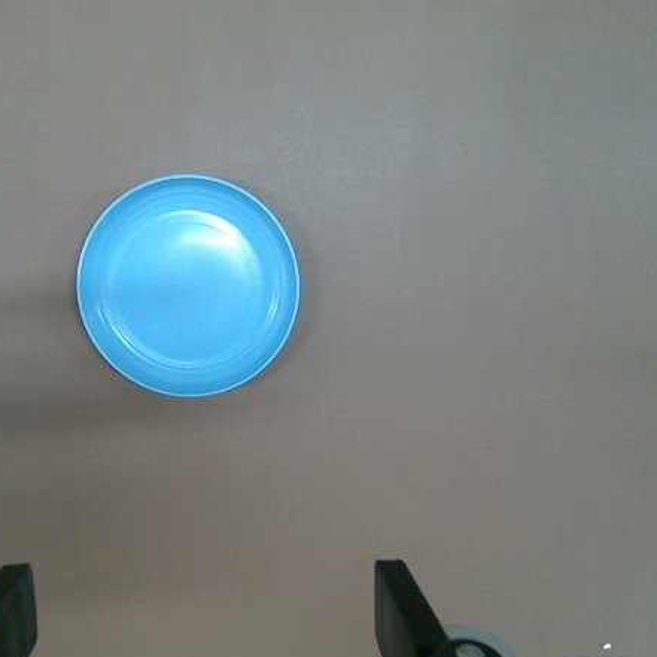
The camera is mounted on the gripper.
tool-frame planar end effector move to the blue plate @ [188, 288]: 0.037 m to the left, then 0.082 m up
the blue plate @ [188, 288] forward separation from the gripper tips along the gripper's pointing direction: 0.379 m
